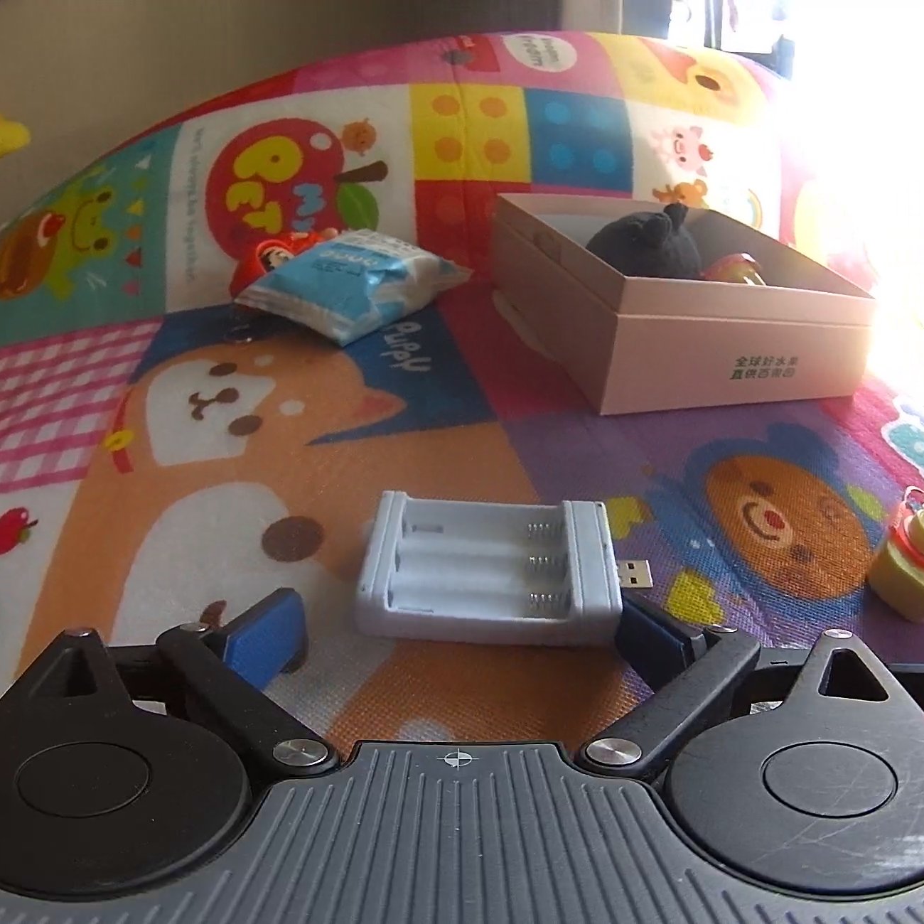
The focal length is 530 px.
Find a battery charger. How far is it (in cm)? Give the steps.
Position in the image: (490, 572)
Edge pixels: (362, 563), (618, 577)
Apparent size = sqrt((618 - 362)**2 + (577 - 563)**2) = 256 px
Real size ~ 7.5 cm
Depth = focal length * real size / apparent size = 530 * 7.5 / 256 = 15.5 cm
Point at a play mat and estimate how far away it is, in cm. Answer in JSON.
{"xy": [98, 512], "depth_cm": 19.0}
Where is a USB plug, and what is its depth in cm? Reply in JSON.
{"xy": [635, 572], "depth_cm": 17.1}
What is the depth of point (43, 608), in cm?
15.0
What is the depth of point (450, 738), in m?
0.129
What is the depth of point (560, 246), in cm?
26.0
